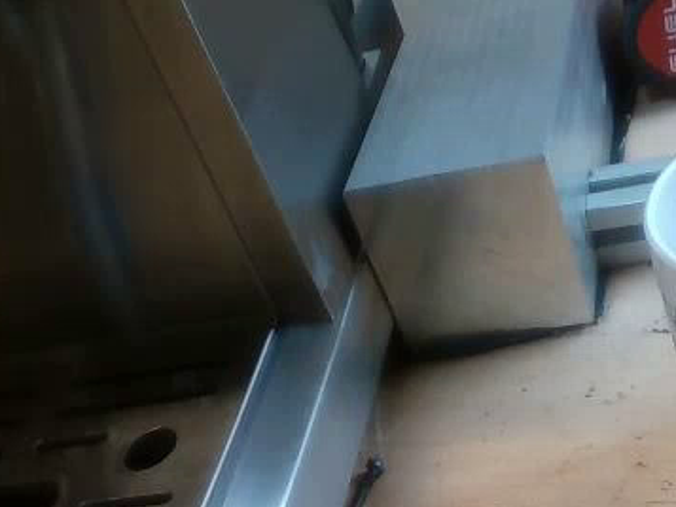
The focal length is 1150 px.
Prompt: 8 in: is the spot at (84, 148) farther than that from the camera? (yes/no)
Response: Yes.

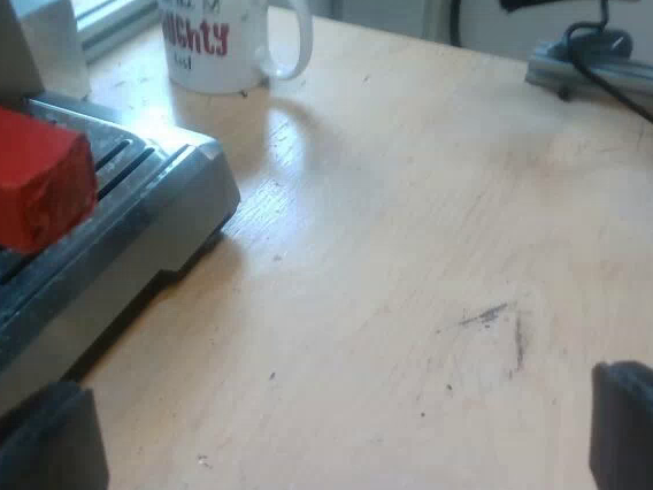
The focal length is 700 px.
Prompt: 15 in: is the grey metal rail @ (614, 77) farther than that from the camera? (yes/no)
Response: Yes.

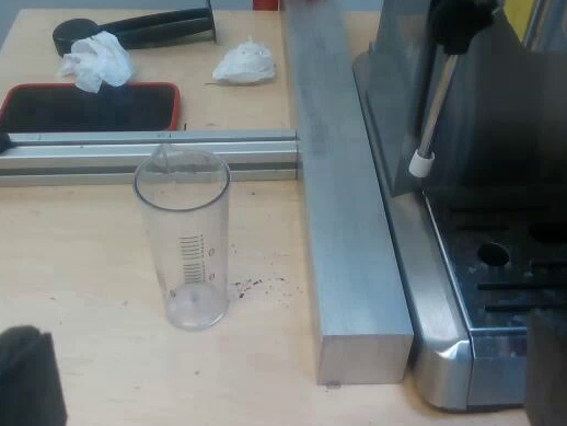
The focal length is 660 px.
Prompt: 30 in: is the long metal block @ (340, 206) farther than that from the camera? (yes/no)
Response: No.

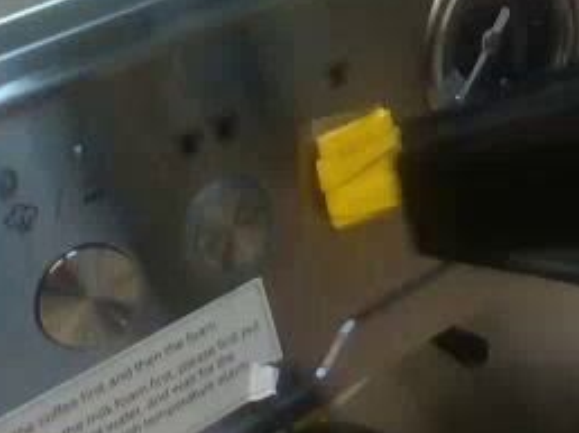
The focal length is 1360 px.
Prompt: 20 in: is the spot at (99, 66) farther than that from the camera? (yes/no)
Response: No.

